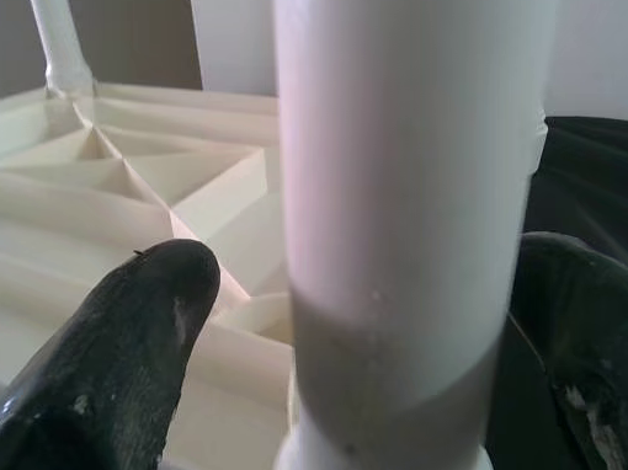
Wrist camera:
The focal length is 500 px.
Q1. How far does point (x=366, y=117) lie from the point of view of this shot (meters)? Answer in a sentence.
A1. The z-distance from the camera to point (x=366, y=117) is 0.053 meters.

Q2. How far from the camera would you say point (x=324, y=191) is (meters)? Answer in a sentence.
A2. The distance from the camera to point (x=324, y=191) is 0.060 meters.

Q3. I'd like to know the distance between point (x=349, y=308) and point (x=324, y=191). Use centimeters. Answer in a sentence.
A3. Point (x=324, y=191) lies at a distance from point (x=349, y=308) of about 1.6 centimeters.

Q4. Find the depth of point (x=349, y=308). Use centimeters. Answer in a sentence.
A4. The z-distance from the camera to point (x=349, y=308) is 6.6 centimeters.

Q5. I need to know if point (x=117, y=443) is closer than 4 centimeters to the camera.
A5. No

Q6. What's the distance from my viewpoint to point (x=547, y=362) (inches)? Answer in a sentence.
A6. The distance between the lens and point (x=547, y=362) is 3.0 inches.

